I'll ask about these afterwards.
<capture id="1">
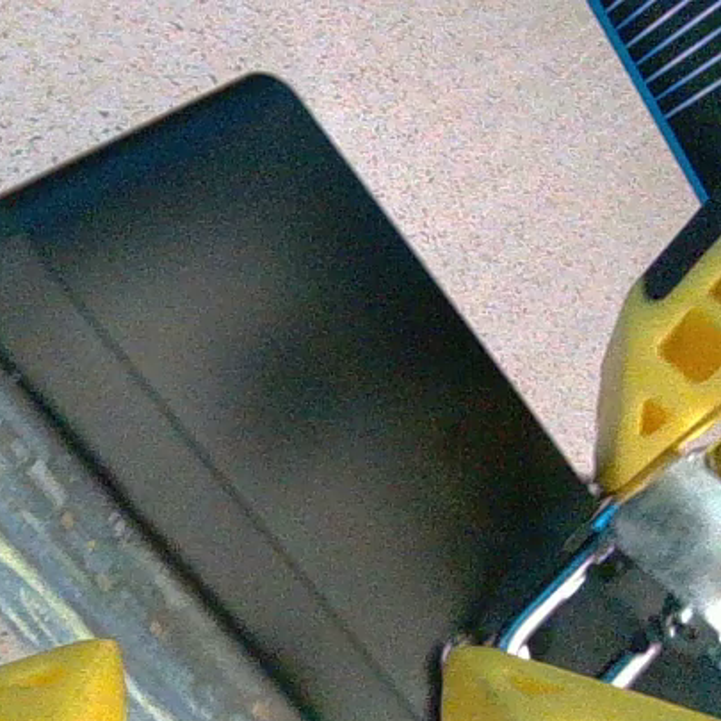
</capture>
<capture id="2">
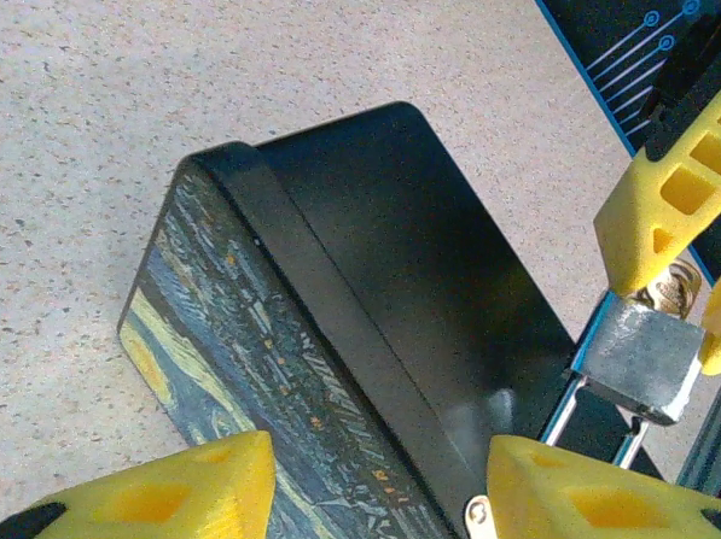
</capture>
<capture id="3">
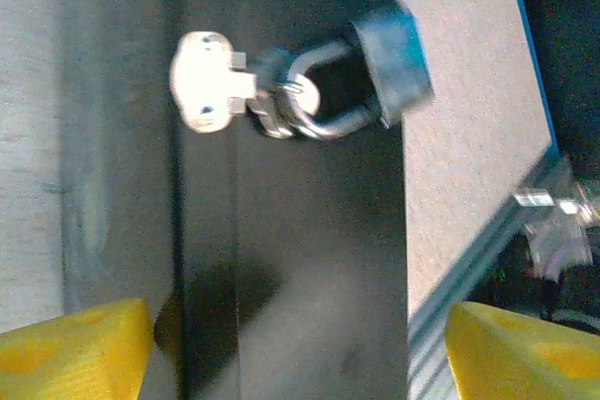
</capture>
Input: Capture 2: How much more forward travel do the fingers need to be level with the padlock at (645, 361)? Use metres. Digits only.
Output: 0.034
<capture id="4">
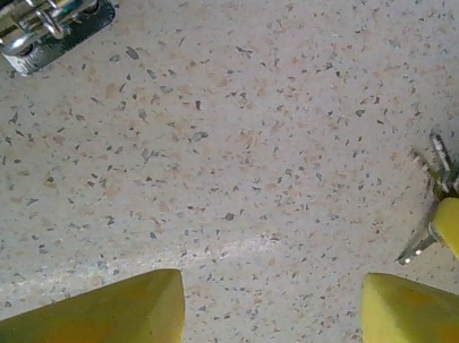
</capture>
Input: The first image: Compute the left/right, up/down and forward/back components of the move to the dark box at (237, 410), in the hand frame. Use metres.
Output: 0.008 left, 0.022 up, 0.038 forward
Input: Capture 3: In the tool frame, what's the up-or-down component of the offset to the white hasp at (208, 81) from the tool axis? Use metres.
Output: 0.051 up
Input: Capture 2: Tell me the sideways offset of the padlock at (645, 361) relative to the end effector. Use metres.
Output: 0.070 right
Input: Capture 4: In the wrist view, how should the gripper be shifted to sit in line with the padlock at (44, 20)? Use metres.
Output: 0.044 left, 0.053 up
